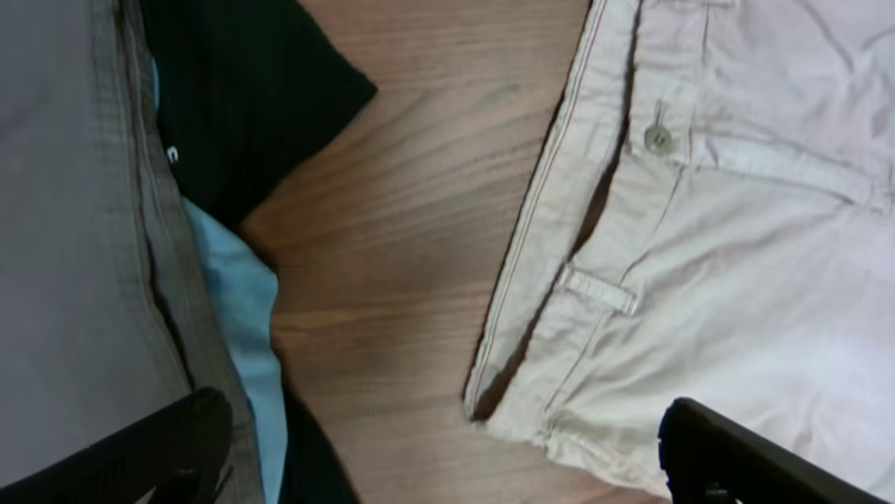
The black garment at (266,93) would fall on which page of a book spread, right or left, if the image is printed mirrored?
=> Right
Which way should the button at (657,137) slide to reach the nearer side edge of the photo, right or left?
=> Right
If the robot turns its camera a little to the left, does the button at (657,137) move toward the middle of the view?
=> No
